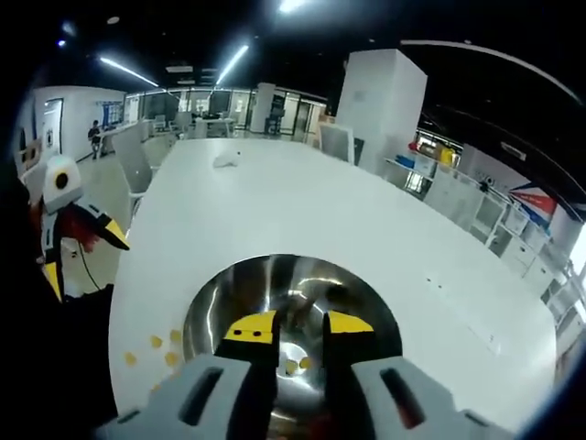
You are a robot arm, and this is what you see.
Input: Let me know the depth of the bowl at (211, 312). (Unit: mm) No need to be exact.
Output: 147 mm
Input: How far apart are the bowl at (211, 312) and the spot at pixel (337, 209) in real space, point to point in mm? No need to be exact.
Output: 485 mm
Input: I need the actual distance from the spot at pixel (364, 90) to the spot at pixel (416, 320), not the on-screen one. (Unit: mm) No need to be exact.
Output: 3263 mm
Input: Estimate the distance that separates the spot at pixel (274, 106) and the spot at pixel (367, 178). (Unit: mm) No need to be exact.
Output: 6317 mm
Input: Of the spot at pixel (396, 146) and the spot at pixel (274, 106), is the latter farther from the camera?
Output: Yes
Input: Can you tell how far the spot at pixel (322, 198) is from the camera in mm? No need to be exact.
Output: 629 mm
